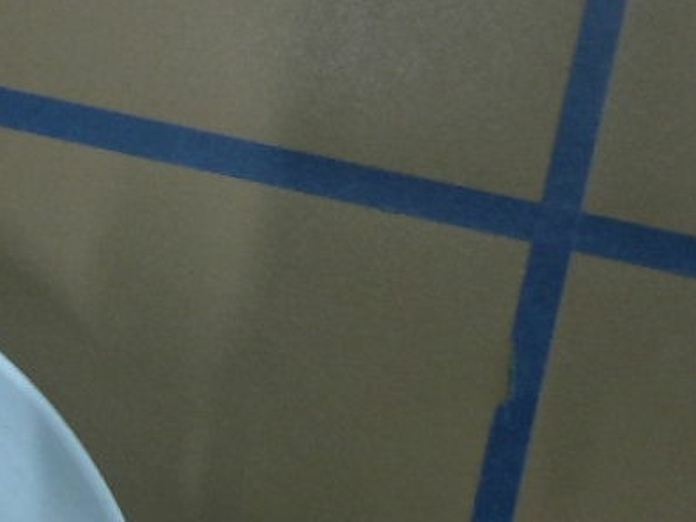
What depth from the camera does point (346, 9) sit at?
0.692 feet

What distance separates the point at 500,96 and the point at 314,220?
55 mm

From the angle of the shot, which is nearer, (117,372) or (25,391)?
(25,391)

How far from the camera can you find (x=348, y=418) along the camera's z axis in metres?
0.20

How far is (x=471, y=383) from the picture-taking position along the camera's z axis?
8.01 inches

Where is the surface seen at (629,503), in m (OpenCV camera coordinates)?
(0.068, 0.059, 0.203)

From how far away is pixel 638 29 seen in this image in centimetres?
21.5

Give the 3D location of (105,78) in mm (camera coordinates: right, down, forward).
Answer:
(-61, -46, 205)

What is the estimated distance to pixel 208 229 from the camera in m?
0.20

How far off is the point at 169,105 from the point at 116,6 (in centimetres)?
2.9

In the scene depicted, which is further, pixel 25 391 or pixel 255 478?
pixel 255 478

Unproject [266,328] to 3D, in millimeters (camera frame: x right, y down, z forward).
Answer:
(-20, 17, 202)

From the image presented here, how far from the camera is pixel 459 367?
0.668ft

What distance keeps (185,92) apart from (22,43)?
4.3cm

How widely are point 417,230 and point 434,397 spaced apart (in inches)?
1.63

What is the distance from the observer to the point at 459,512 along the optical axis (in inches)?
7.88

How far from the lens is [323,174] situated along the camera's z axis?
0.21m

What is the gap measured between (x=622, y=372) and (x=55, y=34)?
0.16 metres

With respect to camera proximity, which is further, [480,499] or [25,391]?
[480,499]

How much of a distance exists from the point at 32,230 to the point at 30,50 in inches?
1.81

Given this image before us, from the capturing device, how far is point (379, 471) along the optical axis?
0.20m
